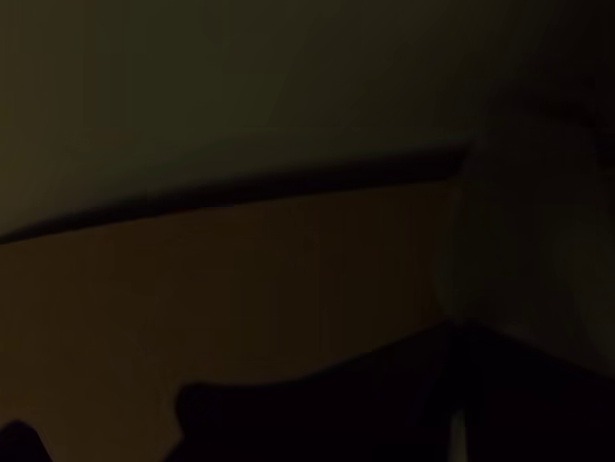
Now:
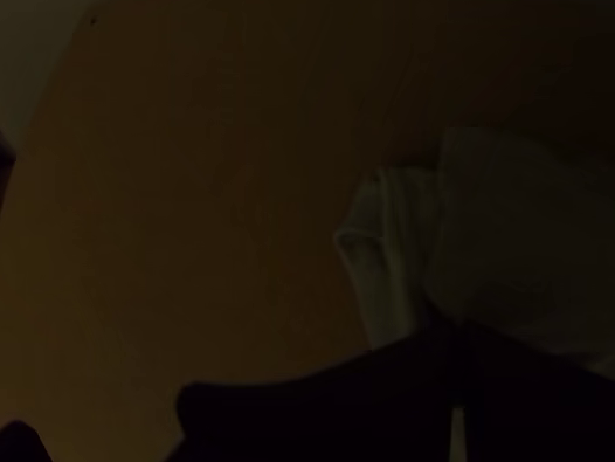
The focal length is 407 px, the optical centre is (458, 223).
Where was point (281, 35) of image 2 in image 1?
[140, 320]
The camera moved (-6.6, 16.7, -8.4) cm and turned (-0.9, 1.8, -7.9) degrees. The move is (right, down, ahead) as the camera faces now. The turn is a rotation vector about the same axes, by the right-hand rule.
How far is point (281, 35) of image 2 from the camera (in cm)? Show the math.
Match in image 1: (140, 320)
Lens distortion: too large to triangulate
Depth by eye ≈ 25.5 cm
